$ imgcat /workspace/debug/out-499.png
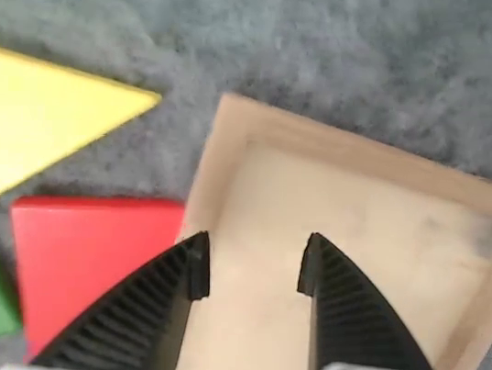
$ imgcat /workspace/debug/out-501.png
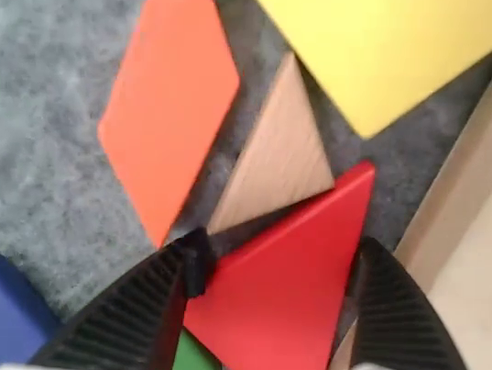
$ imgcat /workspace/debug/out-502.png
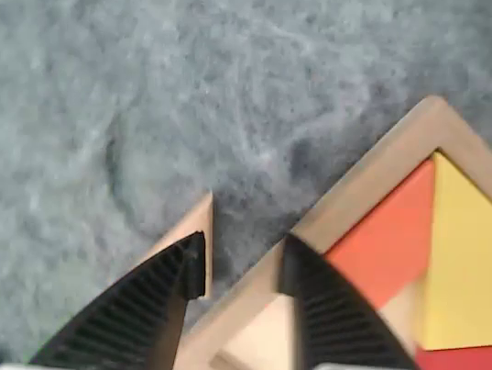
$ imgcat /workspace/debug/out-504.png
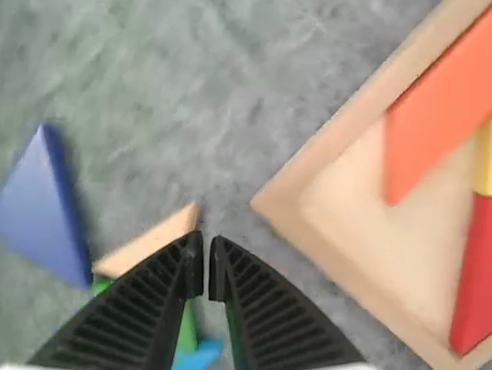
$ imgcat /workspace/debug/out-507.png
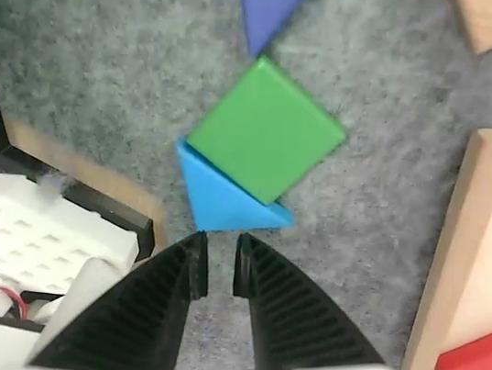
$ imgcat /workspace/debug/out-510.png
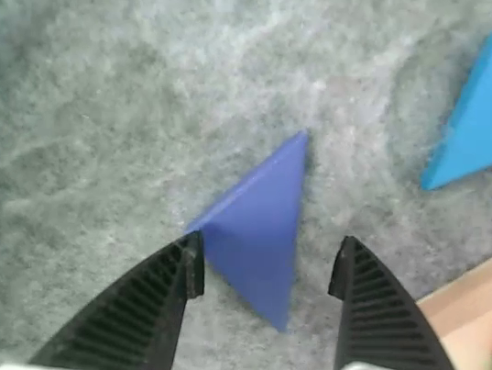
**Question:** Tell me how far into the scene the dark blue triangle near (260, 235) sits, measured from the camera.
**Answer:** 0.124 meters.

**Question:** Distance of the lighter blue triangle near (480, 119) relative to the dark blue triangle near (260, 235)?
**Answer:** 0.071 meters.

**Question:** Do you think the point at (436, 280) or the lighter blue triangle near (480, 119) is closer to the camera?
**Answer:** The lighter blue triangle near (480, 119).

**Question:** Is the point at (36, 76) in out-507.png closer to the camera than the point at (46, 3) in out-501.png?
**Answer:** Nope.

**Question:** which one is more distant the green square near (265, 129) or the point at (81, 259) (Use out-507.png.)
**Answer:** The point at (81, 259).

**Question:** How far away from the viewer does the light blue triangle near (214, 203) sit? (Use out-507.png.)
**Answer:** 0.141 meters.

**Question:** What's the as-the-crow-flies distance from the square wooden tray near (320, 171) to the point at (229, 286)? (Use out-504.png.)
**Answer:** 0.062 meters.

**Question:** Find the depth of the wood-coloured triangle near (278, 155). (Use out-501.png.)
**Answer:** 0.103 meters.

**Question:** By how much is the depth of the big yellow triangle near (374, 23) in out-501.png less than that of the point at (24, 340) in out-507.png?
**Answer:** 0.051 meters.

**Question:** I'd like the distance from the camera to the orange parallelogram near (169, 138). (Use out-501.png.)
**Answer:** 0.100 meters.

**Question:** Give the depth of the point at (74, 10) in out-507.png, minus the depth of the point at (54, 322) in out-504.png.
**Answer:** -0.055 meters.

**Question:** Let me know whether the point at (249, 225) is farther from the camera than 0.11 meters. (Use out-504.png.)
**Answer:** Yep.

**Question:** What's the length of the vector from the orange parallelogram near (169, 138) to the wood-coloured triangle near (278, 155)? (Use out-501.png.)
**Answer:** 0.027 meters.

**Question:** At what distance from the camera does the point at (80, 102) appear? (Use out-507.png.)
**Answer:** 0.132 meters.

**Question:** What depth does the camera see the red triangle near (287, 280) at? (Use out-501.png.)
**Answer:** 0.119 meters.

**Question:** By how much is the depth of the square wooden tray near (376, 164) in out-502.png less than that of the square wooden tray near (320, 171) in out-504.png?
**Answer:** 0.025 meters.

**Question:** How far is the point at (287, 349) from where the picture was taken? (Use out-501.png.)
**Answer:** 0.129 meters.

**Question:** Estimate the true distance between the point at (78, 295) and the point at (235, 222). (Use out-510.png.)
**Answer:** 0.061 meters.

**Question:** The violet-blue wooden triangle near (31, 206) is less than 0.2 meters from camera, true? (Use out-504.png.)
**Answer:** Yep.

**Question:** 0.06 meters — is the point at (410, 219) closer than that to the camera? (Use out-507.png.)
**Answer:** Nope.

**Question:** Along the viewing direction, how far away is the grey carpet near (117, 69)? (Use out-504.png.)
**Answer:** 0.144 meters.

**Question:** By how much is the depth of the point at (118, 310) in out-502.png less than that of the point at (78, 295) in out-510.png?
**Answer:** 0.047 meters.

